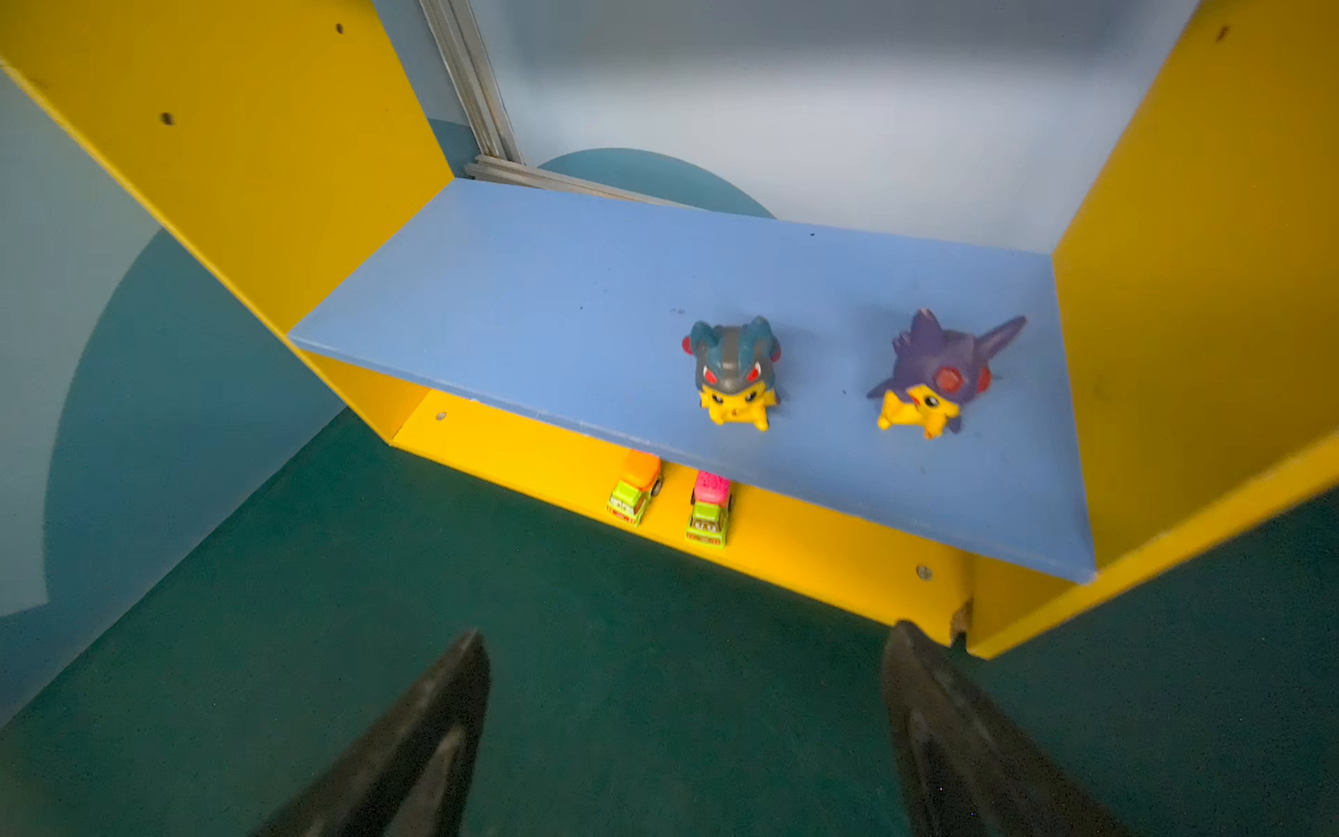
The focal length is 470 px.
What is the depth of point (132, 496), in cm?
37.3
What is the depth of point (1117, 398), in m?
0.209
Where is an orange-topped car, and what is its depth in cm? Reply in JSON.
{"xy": [639, 483], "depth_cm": 36.0}
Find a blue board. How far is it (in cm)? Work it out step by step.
Location: (532, 300)
Edges: (408, 224), (1074, 423)
Size in the image = √((1074 - 408)² + (423 - 224)²) = 695 px
Actual size ≈ 47.8 cm
Depth = focal length × actual size / size in the image = 470 × 47.8 / 695 = 32.3 cm
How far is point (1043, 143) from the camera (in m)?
0.332
